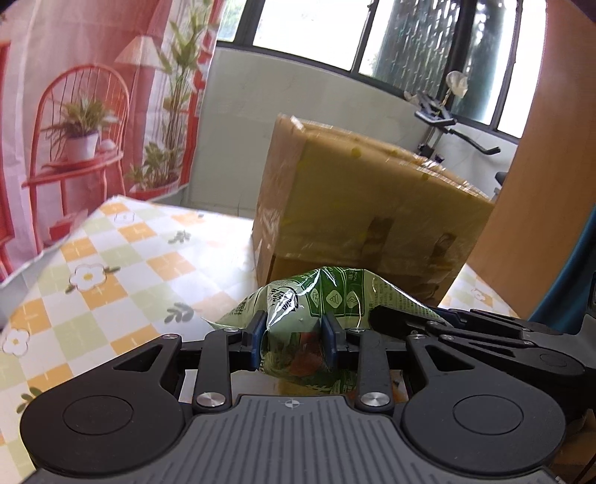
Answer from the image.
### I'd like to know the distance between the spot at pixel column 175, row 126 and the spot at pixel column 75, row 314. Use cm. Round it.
113 cm

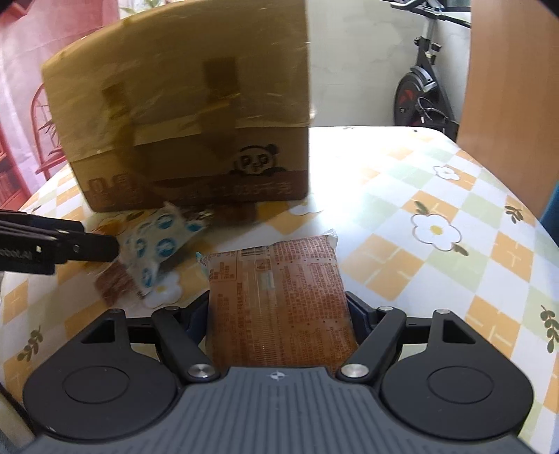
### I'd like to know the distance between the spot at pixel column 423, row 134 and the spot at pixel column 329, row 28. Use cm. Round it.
126 cm

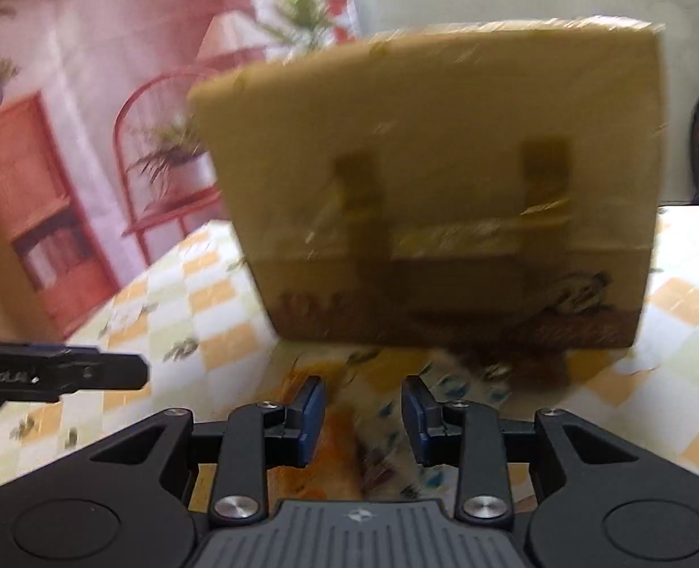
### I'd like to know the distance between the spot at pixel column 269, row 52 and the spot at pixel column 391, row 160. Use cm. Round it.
110 cm

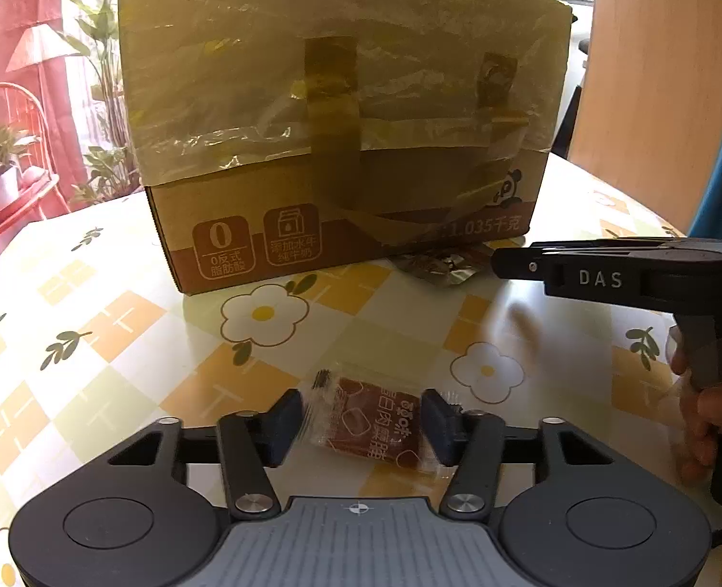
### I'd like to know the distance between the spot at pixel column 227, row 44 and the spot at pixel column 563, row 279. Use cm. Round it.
20 cm

